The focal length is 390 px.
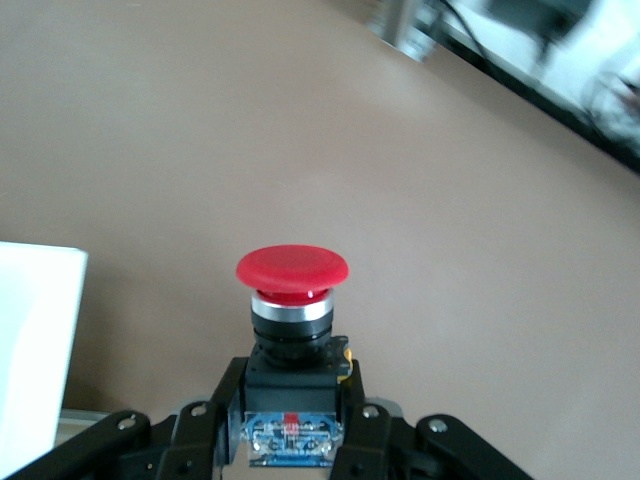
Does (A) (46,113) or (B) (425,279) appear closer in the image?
(B) (425,279)

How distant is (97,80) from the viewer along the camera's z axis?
51.0 cm

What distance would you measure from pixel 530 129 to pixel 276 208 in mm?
336

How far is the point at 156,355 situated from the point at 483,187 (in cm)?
45.3

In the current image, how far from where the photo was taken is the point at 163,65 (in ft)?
1.672

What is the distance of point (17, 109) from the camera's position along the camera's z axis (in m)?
0.508

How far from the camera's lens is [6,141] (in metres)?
0.504

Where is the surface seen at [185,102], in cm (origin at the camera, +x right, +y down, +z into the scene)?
(-17.9, -18.2, 50.3)

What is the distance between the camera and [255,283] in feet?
0.425

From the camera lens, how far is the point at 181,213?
487mm

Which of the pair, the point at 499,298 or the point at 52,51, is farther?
the point at 52,51

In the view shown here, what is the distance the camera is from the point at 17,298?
0.342 meters

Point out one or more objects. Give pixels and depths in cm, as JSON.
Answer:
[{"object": "red button", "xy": [291, 301], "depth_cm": 12.8}]

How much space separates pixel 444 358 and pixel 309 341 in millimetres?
376

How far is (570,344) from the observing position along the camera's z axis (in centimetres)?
45.7

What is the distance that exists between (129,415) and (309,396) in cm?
5.5

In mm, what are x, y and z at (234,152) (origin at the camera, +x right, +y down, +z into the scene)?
(-112, -114, 494)

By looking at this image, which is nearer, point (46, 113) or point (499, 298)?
point (499, 298)
